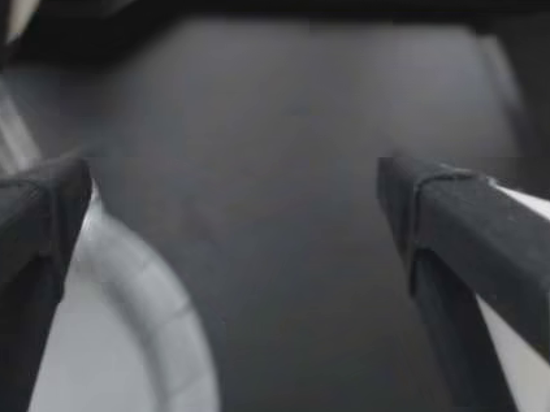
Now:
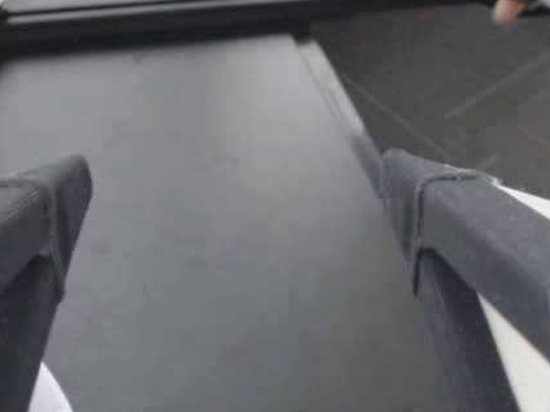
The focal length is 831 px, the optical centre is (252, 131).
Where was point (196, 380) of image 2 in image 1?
[342, 368]
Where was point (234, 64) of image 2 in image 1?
[409, 49]
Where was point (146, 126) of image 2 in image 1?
[315, 102]
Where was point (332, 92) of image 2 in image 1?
[506, 94]
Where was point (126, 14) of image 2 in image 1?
out of view
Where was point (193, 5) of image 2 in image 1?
out of view
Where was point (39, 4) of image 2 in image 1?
out of view
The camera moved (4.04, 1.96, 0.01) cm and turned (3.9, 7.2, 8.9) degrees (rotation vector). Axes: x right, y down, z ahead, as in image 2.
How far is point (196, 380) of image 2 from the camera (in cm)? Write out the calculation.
Match in image 1: (342, 368)
Lens distortion: small
Without the rotation = (342, 368) rotated by (-3.9, -7.2, -8.9) degrees = (279, 419)
Disparity in x = 279 - 196 = 83 px
Pixels from centre = 279 - 252 = 27 px
Depth = (focal length * move right - pixels from centre * move ahead) / disparity = (831 * 4.04 - 27 * 0.01) / 83 = (3357.24 - 0.27) / 83 = 3356.97 / 83 = 40.4 cm
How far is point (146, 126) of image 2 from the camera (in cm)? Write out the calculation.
Match in image 1: (315, 102)
Lens distortion: small
Without the rotation = (315, 102) rotated by (-3.9, -7.2, -8.9) degrees = (210, 157)
Disparity in x = 210 - 146 = 64 px
Pixels from centre = 210 - 252 = -42 px
Depth = (focal length * move right - pixels from centre * move ahead) / disparity = (831 * 4.04 - (-42) * 0.01) / 64 = (3357.24 - (-0.42)) / 64 = 3357.66 / 64 = 52.5 cm
